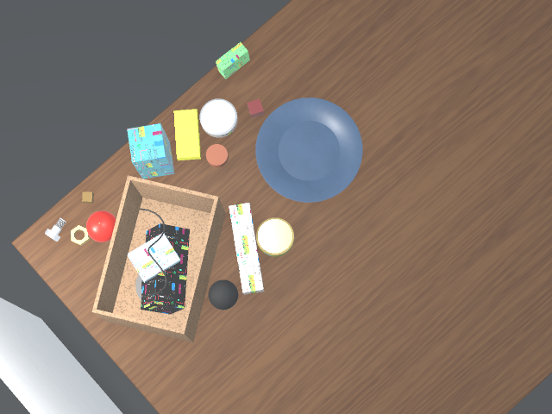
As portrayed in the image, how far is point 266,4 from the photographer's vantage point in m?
4.54

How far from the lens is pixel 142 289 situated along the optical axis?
3380 millimetres

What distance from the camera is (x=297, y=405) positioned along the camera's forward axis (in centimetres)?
340.0

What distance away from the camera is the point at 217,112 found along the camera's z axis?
3.48 m

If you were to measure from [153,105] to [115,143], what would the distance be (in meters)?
0.16

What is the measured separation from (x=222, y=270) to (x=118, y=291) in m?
0.24

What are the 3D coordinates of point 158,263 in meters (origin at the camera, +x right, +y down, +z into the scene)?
(-0.254, 0.122, 3.315)

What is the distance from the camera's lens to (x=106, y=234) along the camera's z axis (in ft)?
11.23

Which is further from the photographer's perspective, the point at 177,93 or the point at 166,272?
the point at 177,93

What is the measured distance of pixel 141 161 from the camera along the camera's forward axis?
3.32 metres

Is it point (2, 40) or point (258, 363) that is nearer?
point (258, 363)

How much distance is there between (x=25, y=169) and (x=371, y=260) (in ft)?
4.65

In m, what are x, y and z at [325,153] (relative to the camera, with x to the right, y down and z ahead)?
(0.112, -0.122, 3.489)

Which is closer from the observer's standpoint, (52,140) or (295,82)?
(295,82)

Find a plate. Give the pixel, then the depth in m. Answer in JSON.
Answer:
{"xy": [309, 150], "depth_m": 3.492}

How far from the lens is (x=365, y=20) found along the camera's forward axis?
3542 mm

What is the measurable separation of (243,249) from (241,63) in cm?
43.0

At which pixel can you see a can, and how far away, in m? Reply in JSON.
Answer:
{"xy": [218, 117], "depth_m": 3.480}

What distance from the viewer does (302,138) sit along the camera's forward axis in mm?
3497
